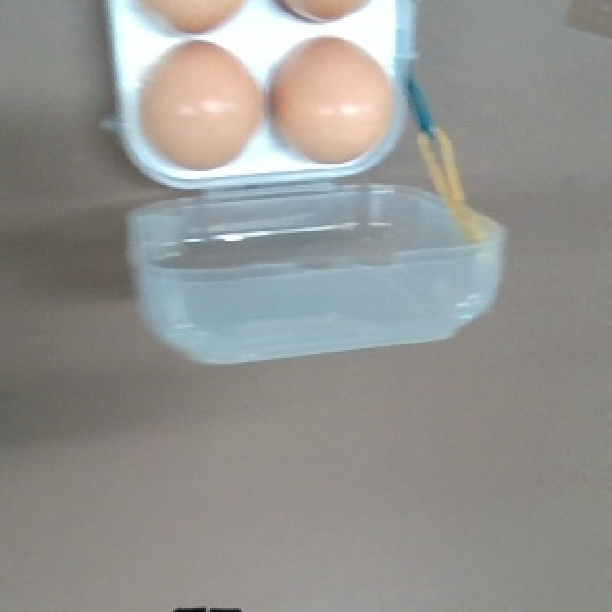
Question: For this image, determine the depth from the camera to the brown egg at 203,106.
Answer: 242 millimetres.

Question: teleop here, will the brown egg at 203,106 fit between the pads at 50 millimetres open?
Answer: Yes.

